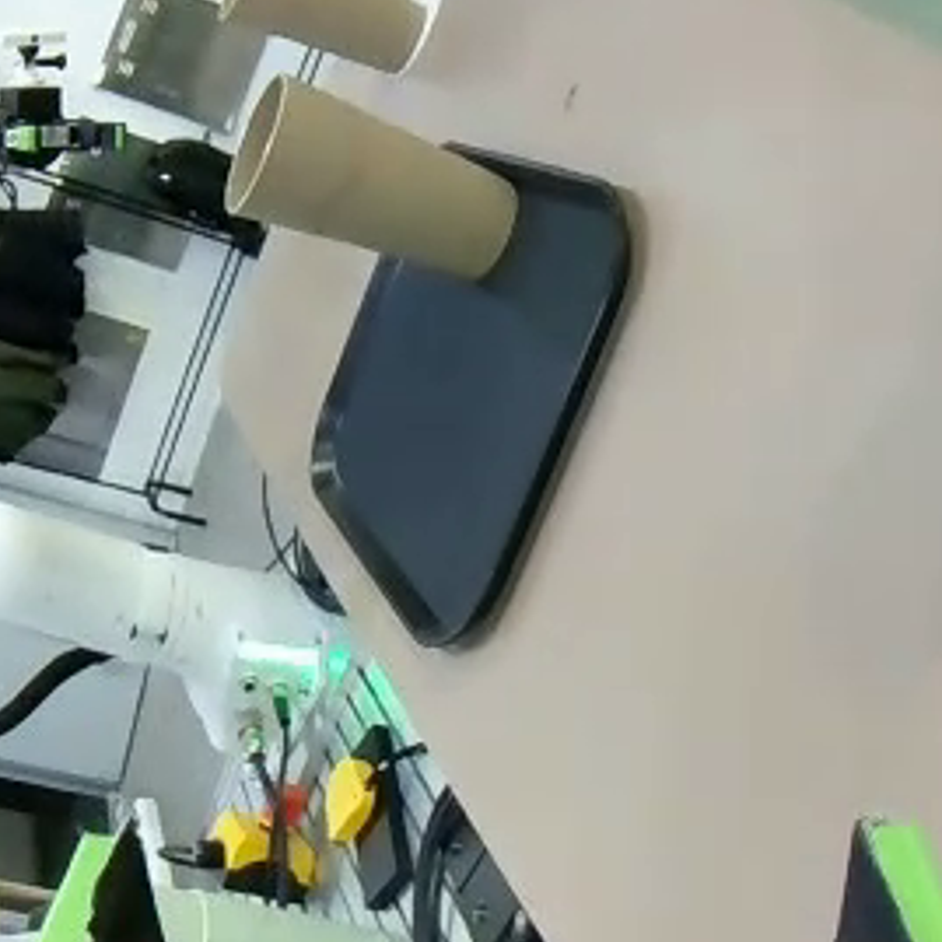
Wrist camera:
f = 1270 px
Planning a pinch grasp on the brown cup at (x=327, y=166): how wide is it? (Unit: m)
0.07 metres or so.
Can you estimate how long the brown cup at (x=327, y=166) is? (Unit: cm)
It measures roughly 17 centimetres.
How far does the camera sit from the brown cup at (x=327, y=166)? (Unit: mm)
Maybe 679 millimetres.
